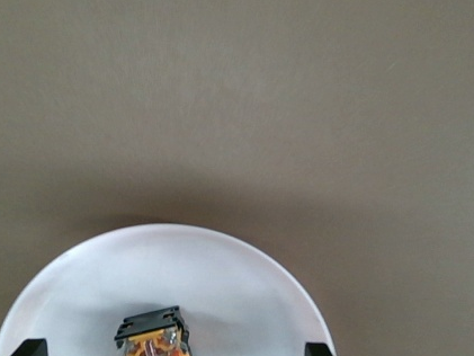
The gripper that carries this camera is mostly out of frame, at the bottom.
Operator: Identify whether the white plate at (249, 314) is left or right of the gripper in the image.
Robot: right
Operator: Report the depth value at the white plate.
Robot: 0.240 m
